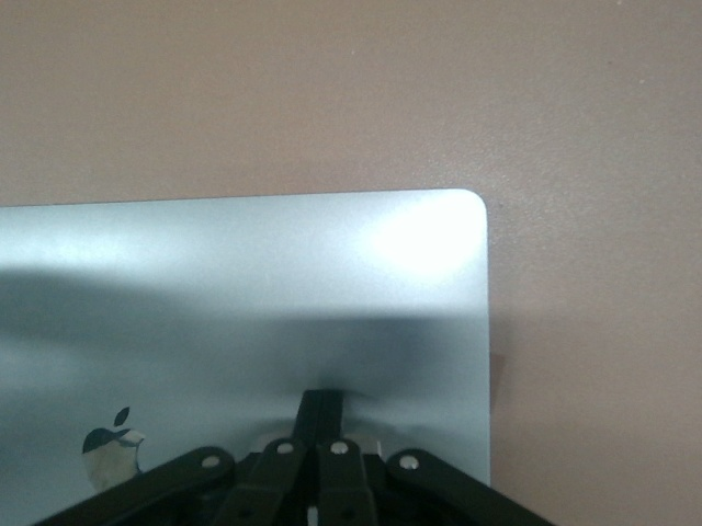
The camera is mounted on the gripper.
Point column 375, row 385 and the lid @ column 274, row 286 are 54 mm apart.
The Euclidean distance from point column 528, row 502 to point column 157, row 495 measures 132 mm.
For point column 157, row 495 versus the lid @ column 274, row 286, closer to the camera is point column 157, row 495.
